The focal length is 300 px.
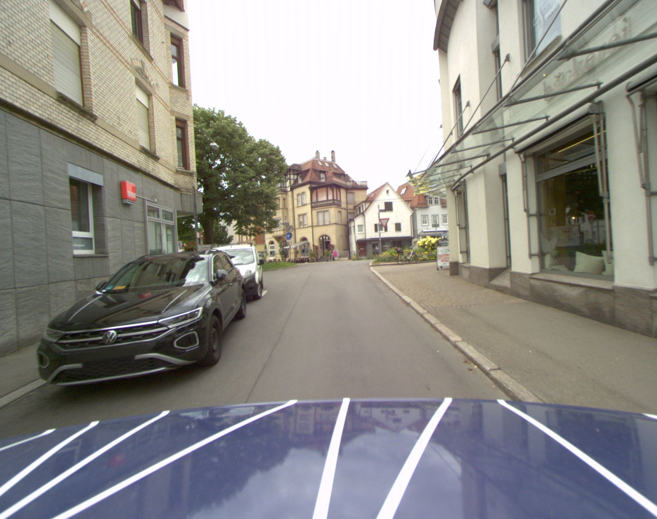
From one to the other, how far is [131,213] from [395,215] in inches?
1384

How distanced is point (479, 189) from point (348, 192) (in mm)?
39944

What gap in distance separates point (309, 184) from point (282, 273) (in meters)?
26.9

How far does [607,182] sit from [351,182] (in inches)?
1855

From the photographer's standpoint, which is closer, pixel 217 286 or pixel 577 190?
pixel 217 286

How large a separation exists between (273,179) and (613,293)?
2844cm

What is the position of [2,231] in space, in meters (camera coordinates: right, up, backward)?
(-5.11, 0.45, -5.10)

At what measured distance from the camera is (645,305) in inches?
136

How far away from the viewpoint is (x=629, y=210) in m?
3.61

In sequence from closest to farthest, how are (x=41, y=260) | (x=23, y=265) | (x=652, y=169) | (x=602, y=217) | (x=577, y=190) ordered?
(x=652, y=169) → (x=602, y=217) → (x=23, y=265) → (x=41, y=260) → (x=577, y=190)

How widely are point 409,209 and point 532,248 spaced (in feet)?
118

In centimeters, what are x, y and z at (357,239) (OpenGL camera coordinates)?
(407, 262, -4029)

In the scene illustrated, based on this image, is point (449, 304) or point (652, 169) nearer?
point (652, 169)

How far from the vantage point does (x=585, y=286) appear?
15.2 ft

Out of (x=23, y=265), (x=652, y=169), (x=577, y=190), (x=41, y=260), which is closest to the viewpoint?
(x=652, y=169)

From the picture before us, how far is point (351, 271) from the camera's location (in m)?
17.9

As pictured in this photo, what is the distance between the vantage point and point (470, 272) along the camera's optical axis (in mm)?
8709

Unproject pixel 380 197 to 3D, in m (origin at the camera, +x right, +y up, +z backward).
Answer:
(7.13, 8.38, -40.02)

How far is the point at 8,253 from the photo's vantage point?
5.20 meters

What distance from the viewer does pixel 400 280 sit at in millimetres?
11741

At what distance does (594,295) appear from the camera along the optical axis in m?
4.31

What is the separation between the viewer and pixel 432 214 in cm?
4100

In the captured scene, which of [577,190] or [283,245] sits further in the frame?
[283,245]
